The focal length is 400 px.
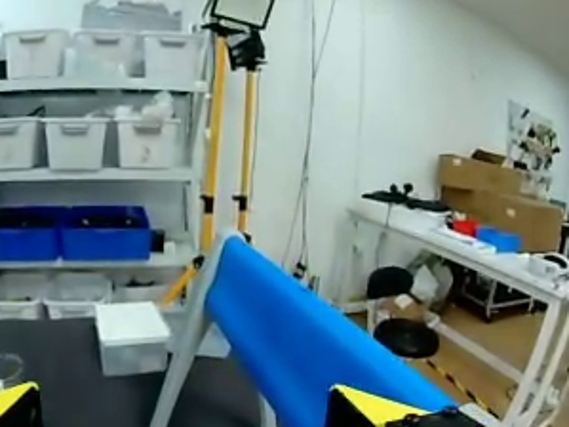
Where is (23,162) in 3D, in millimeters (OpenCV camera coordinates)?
(-1116, -246, 1477)

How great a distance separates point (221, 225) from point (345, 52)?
1519 mm

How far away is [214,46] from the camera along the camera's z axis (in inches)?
66.84

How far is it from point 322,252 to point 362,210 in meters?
0.551

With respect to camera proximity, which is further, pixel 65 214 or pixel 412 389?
pixel 65 214

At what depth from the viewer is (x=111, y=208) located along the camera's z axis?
2118 millimetres

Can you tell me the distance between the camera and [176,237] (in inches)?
89.86

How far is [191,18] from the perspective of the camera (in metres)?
2.214

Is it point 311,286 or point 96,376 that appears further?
point 311,286

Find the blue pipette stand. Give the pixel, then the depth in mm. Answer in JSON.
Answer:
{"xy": [284, 357], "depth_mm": 220}

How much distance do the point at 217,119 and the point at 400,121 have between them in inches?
71.31

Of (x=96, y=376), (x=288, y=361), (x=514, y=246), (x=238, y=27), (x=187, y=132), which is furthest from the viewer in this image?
(x=187, y=132)

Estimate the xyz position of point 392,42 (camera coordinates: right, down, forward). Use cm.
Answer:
(90.9, -132.3, 289.7)

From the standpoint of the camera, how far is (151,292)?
2067 millimetres

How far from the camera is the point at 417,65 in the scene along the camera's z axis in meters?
3.038

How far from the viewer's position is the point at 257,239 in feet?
8.668

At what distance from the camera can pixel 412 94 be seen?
305.1cm

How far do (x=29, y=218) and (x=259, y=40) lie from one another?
1.506m
